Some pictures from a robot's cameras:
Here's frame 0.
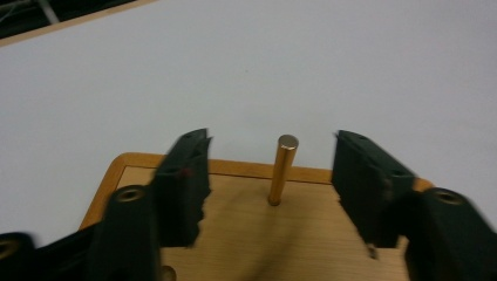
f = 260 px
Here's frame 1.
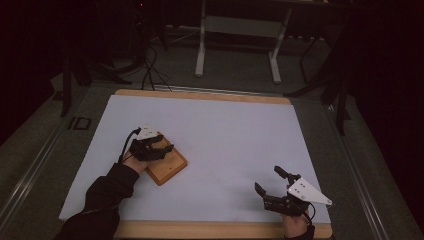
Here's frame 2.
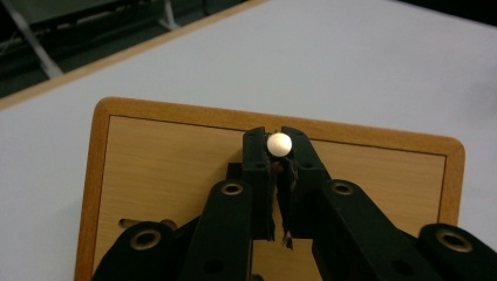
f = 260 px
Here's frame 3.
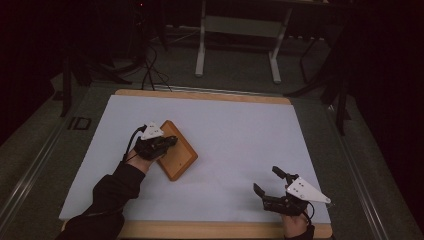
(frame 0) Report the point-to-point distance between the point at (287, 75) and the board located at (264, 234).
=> approximately 147 millimetres
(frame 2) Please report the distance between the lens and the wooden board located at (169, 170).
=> approximately 101 millimetres
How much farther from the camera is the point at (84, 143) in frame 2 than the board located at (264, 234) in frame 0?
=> 119 millimetres
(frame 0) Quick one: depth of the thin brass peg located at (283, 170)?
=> approximately 103 millimetres
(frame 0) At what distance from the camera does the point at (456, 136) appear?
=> approximately 184 millimetres
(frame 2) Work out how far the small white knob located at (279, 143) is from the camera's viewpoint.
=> approximately 81 millimetres
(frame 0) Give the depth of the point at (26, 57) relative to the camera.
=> approximately 220 millimetres
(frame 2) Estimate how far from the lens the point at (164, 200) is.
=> approximately 101 millimetres
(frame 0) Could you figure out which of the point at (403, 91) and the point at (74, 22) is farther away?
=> the point at (74, 22)
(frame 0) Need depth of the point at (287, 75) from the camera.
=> approximately 219 millimetres
